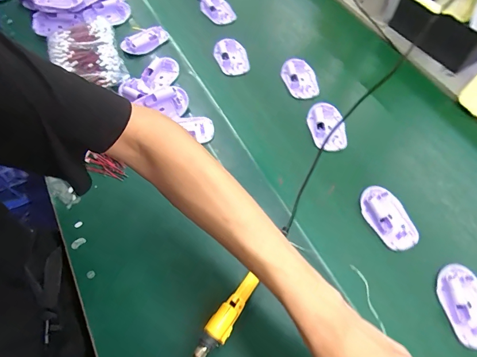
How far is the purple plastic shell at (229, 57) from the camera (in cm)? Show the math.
Opposite edges: (231, 38), (231, 76)
True size ≈ 7.4 cm
Size in pixels = 76 − 38 = 38 px
Focal length ≈ 330 px
Distance = focal length × true size ÷ size in pixels = 330 × 7.4 ÷ 38 = 64.3 cm
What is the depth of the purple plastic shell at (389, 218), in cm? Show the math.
Opposite edges: (366, 188), (411, 248)
True size ≈ 11.1 cm
Size in pixels = √((411 − 366)² + (248 − 188)²) = 75 px
Distance = focal length × true size ÷ size in pixels = 330 × 11.1 ÷ 75 = 48.8 cm
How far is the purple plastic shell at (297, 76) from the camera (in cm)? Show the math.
Opposite edges: (289, 59), (311, 98)
True size ≈ 8.7 cm
Size in pixels = √((311 − 289)² + (98 − 59)²) = 45 px
Distance = focal length × true size ÷ size in pixels = 330 × 8.7 ÷ 45 = 63.8 cm
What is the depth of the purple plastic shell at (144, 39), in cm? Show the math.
Opposite edges: (123, 51), (167, 32)
True size ≈ 9.6 cm
Size in pixels = √((167 − 123)² + (51 − 32)²) = 48 px
Distance = focal length × true size ÷ size in pixels = 330 × 9.6 ÷ 48 = 66.0 cm
